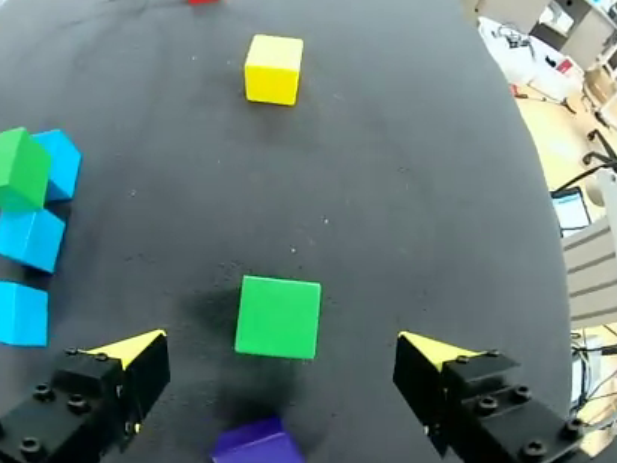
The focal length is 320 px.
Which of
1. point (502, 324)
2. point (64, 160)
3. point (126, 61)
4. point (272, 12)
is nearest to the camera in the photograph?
point (64, 160)

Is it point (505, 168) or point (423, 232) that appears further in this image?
point (505, 168)

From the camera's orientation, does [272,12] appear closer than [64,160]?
No

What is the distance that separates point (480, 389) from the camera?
64 mm

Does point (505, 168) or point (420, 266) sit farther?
point (505, 168)

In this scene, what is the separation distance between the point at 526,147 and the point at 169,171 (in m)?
0.263

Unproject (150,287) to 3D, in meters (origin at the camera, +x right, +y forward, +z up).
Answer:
(-0.077, 0.138, -0.028)

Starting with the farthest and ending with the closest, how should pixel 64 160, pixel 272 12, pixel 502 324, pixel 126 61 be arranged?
pixel 272 12 > pixel 126 61 > pixel 502 324 > pixel 64 160

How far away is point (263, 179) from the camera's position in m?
0.165

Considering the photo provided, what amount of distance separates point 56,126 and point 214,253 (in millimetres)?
154

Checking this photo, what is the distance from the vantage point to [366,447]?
128 millimetres

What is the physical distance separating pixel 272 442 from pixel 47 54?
0.342 m

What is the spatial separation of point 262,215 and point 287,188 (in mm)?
20

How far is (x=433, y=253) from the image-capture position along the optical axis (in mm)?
165

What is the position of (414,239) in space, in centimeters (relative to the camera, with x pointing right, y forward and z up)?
(5.8, 16.6, -0.5)

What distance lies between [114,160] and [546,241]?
11.51 inches

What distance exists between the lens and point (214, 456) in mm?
94

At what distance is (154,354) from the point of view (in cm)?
9.0

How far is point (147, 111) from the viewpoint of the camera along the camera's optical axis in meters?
0.170

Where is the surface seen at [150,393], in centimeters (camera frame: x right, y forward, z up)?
(-4.9, 8.2, -5.3)

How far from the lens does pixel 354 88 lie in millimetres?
195

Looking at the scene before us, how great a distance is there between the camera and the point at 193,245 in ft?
0.486

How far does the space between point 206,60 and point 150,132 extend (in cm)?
7.0
